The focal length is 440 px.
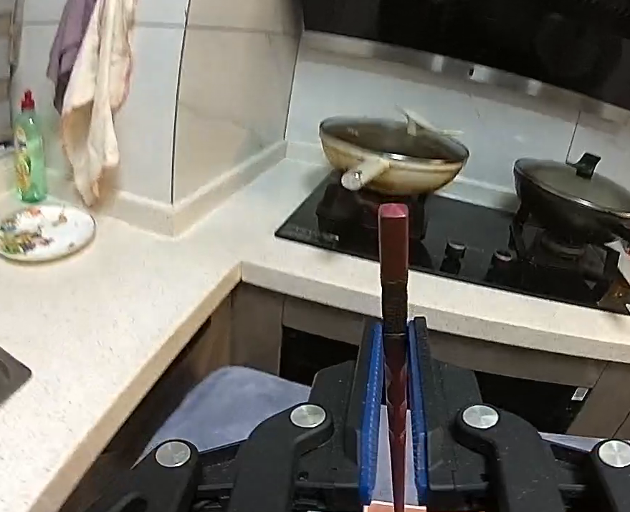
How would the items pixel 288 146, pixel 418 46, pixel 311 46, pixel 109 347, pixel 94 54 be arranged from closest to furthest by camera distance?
pixel 109 347 → pixel 94 54 → pixel 418 46 → pixel 311 46 → pixel 288 146

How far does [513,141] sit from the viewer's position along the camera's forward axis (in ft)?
3.527

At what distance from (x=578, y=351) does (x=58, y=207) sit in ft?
3.244

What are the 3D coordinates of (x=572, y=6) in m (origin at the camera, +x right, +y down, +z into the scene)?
(0.541, -0.541, 0.724)

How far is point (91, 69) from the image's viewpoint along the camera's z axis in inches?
24.84

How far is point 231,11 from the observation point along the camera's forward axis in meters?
0.716

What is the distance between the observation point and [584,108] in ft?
3.106

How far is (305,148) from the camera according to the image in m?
1.252

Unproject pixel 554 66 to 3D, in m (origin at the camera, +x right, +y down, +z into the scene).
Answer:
(0.567, -0.456, 0.880)

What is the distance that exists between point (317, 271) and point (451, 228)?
15.02 inches

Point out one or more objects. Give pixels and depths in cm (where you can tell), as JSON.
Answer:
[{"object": "patterned plate", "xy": [44, 233], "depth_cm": 68.1}, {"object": "dark red chopstick", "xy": [395, 267]}]

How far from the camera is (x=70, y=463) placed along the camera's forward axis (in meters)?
0.356

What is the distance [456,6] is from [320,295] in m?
0.707

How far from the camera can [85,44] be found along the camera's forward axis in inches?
24.04

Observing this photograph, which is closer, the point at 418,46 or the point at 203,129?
the point at 203,129

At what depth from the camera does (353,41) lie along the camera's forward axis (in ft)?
3.373

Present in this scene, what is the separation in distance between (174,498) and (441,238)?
34.90 inches

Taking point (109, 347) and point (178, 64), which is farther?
point (178, 64)
